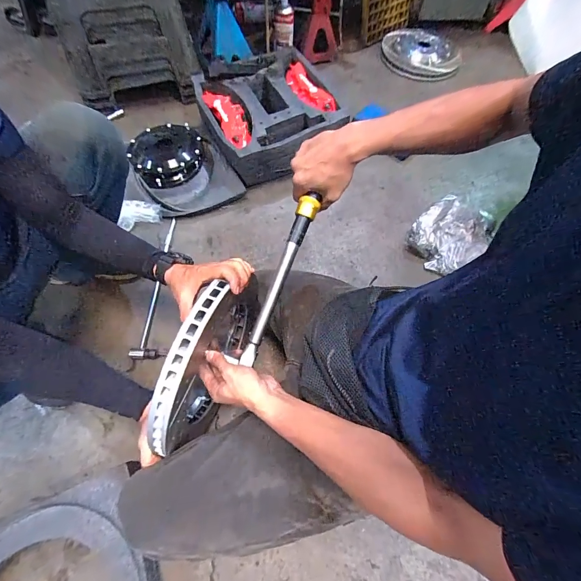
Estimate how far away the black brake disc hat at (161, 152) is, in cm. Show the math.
Opposite edges: (127, 157), (205, 157)
True size ~ 26.5 cm
Apparent size = 205 - 127 = 78 px
Focal length ~ 310 px
Distance = focal length * true size / apparent size = 310 * 26.5 / 78 = 105.3 cm
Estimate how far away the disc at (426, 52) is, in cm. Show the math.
Opposite edges: (381, 42), (460, 64)
True size ~ 38.8 cm
Apparent size = sqrt((460 - 381)**2 + (64 - 42)**2) = 82 px
Distance = focal length * true size / apparent size = 310 * 38.8 / 82 = 146.7 cm
